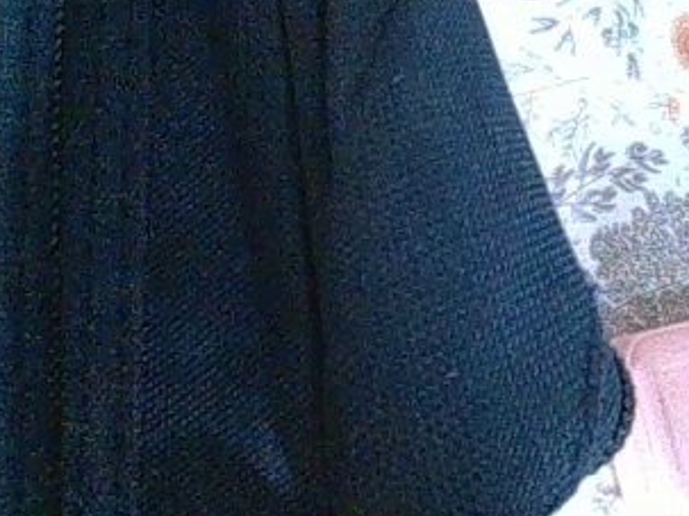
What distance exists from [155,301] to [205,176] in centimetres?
1.5

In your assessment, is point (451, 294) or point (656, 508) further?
point (656, 508)

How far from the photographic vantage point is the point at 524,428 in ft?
0.248

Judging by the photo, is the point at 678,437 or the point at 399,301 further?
the point at 678,437

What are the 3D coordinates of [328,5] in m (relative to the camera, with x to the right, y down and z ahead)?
(-0.002, -0.027, 0.095)

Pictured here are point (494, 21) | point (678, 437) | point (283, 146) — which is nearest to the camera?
point (283, 146)

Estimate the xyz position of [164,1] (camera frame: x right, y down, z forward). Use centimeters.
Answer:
(-2.1, -3.0, 10.5)

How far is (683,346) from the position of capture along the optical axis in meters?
0.420

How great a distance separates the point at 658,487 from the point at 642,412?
0.034 meters

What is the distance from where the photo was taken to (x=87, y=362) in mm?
98

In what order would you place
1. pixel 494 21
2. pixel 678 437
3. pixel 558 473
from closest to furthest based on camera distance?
pixel 558 473 → pixel 678 437 → pixel 494 21

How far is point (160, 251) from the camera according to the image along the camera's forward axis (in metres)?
0.101

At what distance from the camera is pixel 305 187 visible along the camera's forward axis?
9.6 cm

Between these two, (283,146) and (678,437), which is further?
(678,437)

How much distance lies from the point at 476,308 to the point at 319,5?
0.130 feet

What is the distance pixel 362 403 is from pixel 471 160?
0.083ft

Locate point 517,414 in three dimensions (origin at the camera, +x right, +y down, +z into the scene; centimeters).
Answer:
(1.5, 1.3, 7.6)

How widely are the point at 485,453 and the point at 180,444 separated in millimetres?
38

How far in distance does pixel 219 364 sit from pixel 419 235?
1.18 inches

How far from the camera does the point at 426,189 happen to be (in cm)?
8.4

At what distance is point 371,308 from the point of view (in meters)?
0.083

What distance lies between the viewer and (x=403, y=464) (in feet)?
0.250

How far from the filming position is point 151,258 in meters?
0.101
